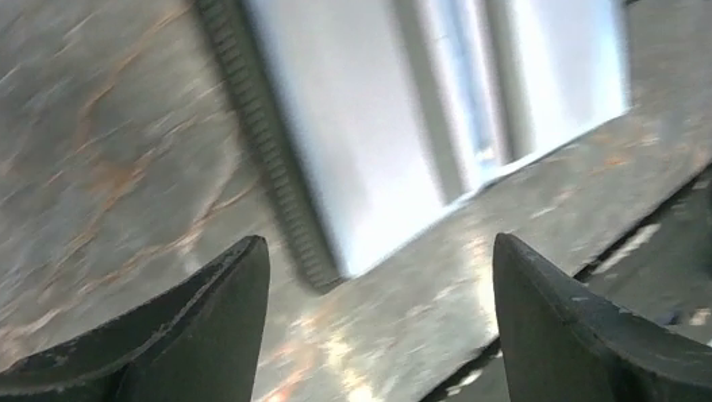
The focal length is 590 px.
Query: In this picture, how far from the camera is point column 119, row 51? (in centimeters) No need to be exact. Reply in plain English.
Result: The camera is 15 centimetres from point column 119, row 51.
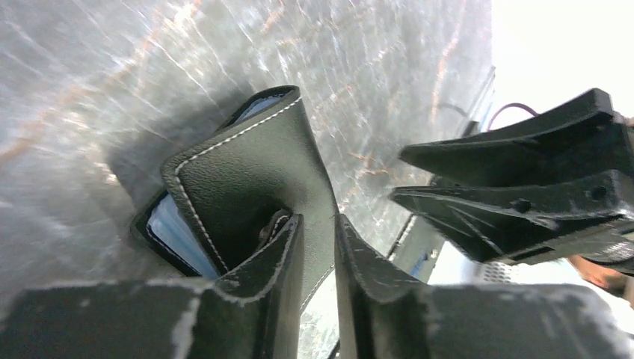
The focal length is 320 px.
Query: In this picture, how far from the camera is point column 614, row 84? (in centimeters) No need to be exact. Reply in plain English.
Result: The camera is 54 centimetres from point column 614, row 84.
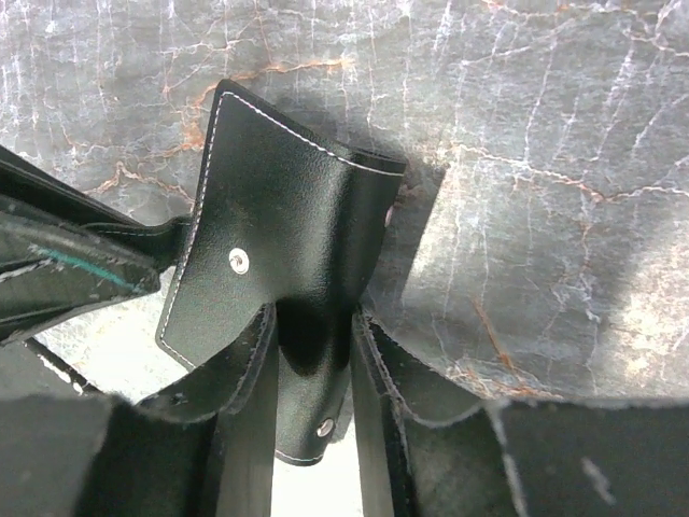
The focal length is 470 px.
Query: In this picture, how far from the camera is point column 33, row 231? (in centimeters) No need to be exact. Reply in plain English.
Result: The camera is 13 centimetres from point column 33, row 231.
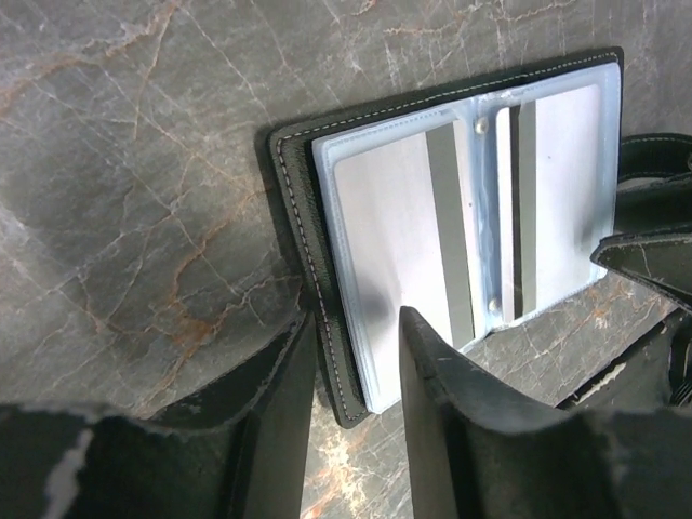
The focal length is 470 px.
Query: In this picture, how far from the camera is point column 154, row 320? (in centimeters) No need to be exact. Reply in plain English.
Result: The camera is 13 centimetres from point column 154, row 320.
